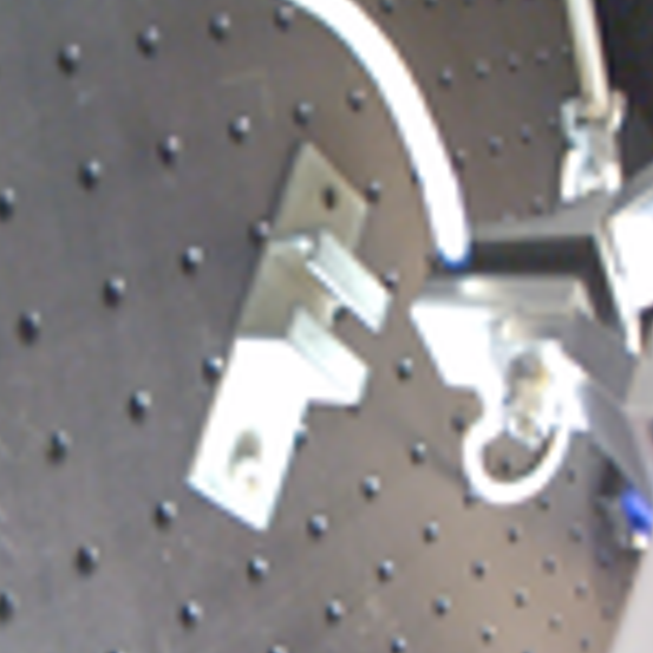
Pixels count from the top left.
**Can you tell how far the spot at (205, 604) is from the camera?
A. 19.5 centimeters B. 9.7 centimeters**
A

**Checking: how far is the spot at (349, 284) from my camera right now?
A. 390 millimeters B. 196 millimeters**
B

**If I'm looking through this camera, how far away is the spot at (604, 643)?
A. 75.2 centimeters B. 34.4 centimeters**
B

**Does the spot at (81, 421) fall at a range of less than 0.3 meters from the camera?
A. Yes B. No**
A

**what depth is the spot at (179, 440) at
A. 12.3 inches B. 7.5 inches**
B

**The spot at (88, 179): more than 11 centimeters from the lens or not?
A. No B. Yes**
B

